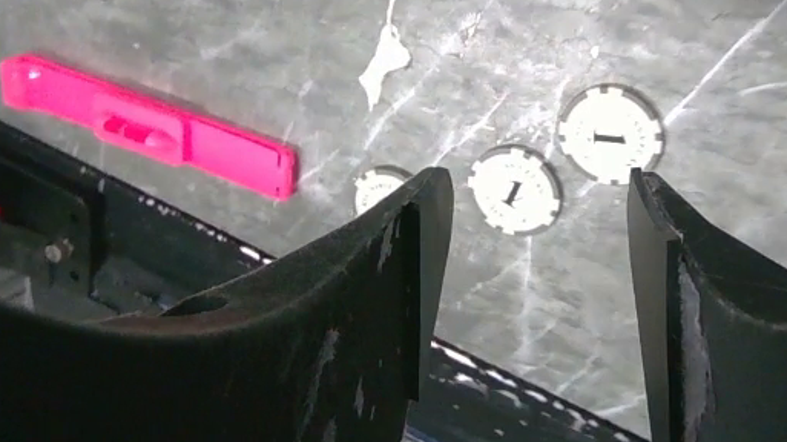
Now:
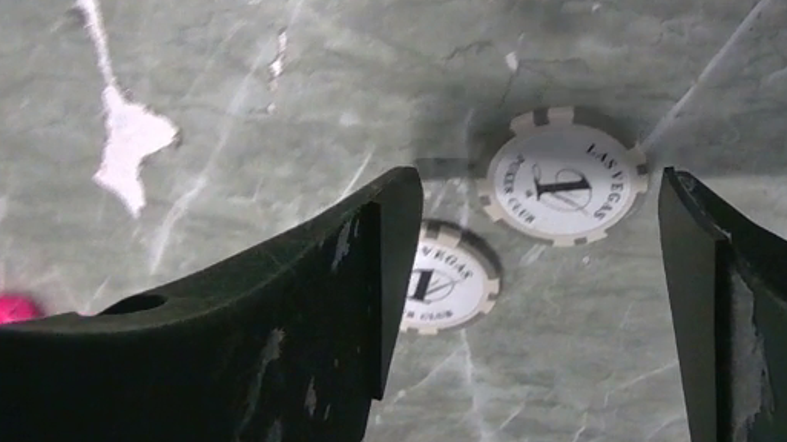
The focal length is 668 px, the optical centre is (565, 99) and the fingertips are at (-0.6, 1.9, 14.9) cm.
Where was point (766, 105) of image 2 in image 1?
[740, 110]
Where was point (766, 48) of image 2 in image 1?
[741, 72]
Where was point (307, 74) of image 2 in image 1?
[485, 38]
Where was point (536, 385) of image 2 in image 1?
[568, 304]
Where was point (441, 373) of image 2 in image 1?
[508, 274]
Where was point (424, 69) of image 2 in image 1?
[545, 48]
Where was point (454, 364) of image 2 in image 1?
[518, 268]
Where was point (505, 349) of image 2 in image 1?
[554, 264]
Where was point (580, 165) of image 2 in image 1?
[621, 126]
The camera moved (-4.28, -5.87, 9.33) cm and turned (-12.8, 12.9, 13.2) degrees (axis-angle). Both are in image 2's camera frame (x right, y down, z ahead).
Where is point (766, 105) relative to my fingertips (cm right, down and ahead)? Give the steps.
Match in image 1: (740, 110)
Lens distortion: small
Without the rotation = (740, 110) rotated by (12.8, -12.9, -13.2) degrees = (570, -62)
Parallax in x = 570 − 766 = -196 px
Pixels from centre = 570 − 565 = 5 px
Depth = (focal length × move right − pixels from centre × move ahead) / parallax = (668 × (-4.28) − 5 × 9.33) / (-196) = (-2859.04 − 46.65) / (-196) = -2905.69 / (-196) = 14.8 cm
Right of the camera = (x − centre x) × depth / focal length = (766 − 565) × 14.8 / 668 = 4.5 cm
Down from the camera = (y − centre y) × depth / focal length = (105 − 99) × 14.8 / 668 = 0.1 cm
Offset = (right, down, depth) − fingertips = (4.5, 0.1, 14.8) − (-0.6, 1.9, 14.9) = (5.1, -1.8, -0.1) cm
Would the fingertips close on that exact spot? no
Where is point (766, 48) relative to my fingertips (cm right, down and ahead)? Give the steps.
Match in image 1: (741, 72)
Lens distortion: small
Without the rotation = (741, 72) rotated by (12.8, -12.9, -13.2) degrees = (563, -101)
Parallax in x = 563 − 766 = -203 px
Pixels from centre = 563 − 565 = -2 px
Depth = (focal length × move right − pixels from centre × move ahead) / parallax = (668 × (-4.28) − (-2) × 9.33) / (-203) = (-2859.04 − (-18.66)) / (-203) = -2840.38 / (-203) = 14.0 cm
Right of the camera = (x − centre x) × depth / focal length = (766 − 565) × 14.0 / 668 = 4.2 cm
Down from the camera = (y − centre y) × depth / focal length = (48 − 99) × 14.0 / 668 = -1.1 cm
Offset = (right, down, depth) − fingertips = (4.2, -1.1, 14.0) − (-0.6, 1.9, 14.9) = (4.8, -3.0, -0.9) cm
Would the fingertips close on that exact spot? no
